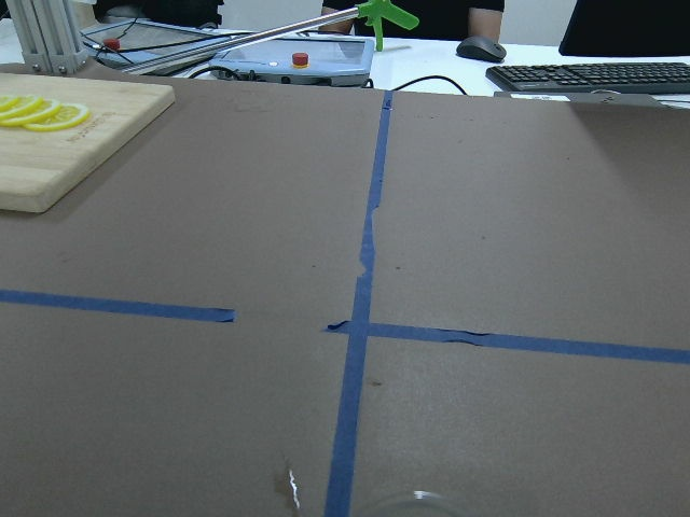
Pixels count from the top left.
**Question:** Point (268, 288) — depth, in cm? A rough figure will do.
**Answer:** 30

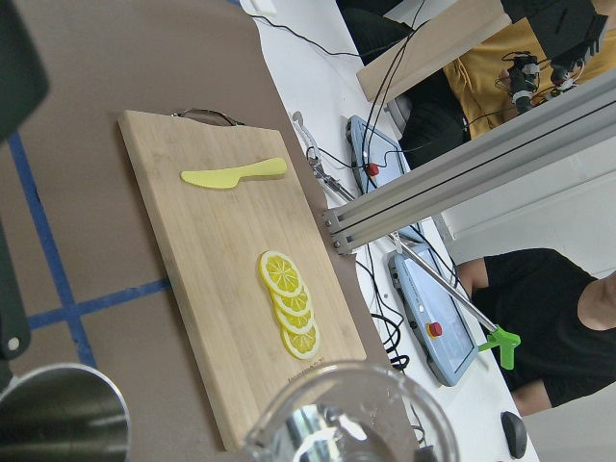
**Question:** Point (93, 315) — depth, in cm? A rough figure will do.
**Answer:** 35

